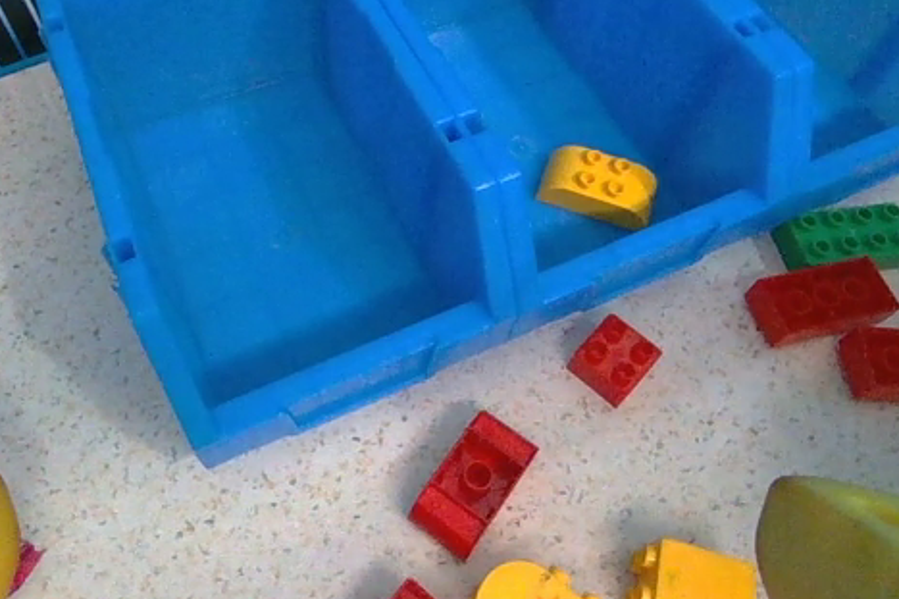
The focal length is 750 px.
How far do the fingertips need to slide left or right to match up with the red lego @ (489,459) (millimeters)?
50 mm to the right.
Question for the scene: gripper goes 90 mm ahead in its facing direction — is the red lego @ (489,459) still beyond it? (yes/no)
Yes.
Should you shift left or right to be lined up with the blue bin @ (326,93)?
Left.
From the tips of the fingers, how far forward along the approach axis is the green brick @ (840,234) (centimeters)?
Roughly 29.5 cm.
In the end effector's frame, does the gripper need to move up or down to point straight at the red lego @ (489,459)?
Down.
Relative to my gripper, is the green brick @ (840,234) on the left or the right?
Right.
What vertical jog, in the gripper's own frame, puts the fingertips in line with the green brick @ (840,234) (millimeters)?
105 mm down.
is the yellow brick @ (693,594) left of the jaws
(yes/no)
No.
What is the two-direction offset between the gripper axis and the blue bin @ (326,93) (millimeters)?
37 mm to the left; 59 mm down.
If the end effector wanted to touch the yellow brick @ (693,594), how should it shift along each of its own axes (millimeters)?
126 mm to the right; 189 mm down; 137 mm forward.
